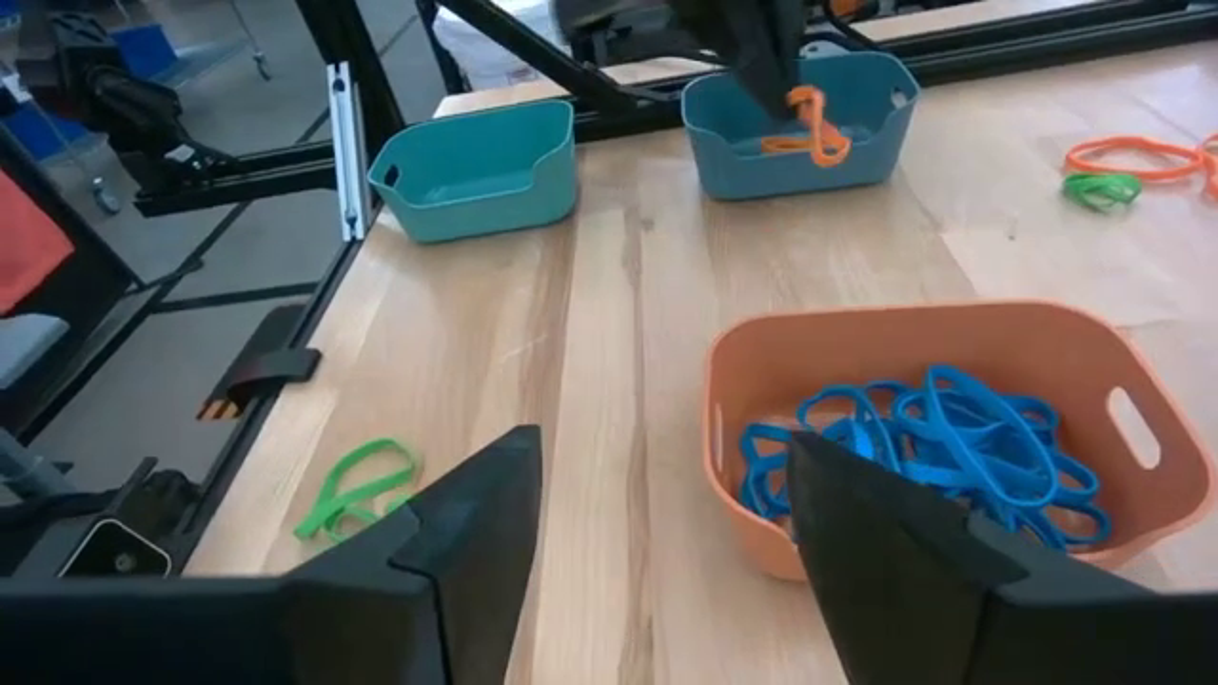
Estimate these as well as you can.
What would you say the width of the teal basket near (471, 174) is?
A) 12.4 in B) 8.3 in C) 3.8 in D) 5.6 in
D)

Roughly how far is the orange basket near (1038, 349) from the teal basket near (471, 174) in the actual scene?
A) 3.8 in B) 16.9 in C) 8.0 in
B)

